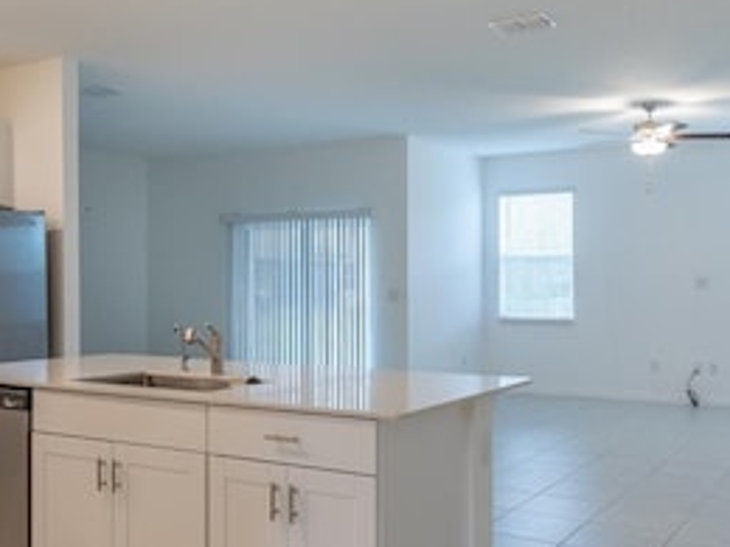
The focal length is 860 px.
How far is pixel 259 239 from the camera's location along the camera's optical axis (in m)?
9.24

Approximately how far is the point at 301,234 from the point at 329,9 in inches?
183

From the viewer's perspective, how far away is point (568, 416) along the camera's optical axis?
302 inches

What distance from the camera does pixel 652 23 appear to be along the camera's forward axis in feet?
14.9

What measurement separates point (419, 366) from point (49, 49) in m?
4.51

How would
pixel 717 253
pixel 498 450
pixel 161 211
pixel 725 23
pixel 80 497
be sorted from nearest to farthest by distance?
pixel 80 497
pixel 725 23
pixel 498 450
pixel 717 253
pixel 161 211

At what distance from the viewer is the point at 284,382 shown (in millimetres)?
3349

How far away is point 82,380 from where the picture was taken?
3.47 m

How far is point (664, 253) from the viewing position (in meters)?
8.51

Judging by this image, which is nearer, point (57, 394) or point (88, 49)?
point (57, 394)

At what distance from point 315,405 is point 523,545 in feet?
5.89

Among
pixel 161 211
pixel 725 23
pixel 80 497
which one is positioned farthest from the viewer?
pixel 161 211

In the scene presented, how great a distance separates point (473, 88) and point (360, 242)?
272cm

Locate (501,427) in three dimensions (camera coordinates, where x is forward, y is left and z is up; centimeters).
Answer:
(716, -117, -132)

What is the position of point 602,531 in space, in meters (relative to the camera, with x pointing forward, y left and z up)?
(4.20, -1.20, -1.30)

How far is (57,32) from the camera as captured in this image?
480cm

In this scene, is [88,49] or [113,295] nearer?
[88,49]

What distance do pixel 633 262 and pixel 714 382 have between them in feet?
4.72

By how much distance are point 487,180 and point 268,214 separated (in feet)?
8.10

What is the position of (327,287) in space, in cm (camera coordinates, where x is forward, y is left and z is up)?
(877, 37, -16)

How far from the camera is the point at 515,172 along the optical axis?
9.38 meters

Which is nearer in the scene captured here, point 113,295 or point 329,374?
point 329,374

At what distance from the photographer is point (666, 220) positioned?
8493mm
